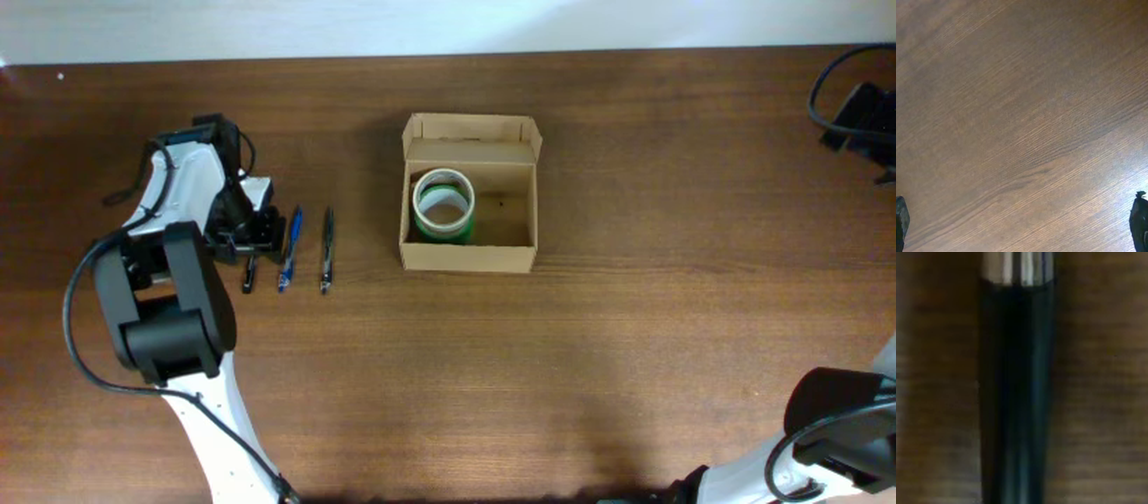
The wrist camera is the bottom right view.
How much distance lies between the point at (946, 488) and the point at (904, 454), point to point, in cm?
0.9 centimeters
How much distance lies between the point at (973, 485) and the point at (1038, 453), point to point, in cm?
1.8 centimeters
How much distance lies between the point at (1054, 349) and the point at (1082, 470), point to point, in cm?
2.2 centimeters
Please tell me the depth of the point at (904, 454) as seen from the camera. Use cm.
7.9 centimeters
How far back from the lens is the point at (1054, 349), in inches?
2.7 inches
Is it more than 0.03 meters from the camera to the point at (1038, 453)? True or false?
true
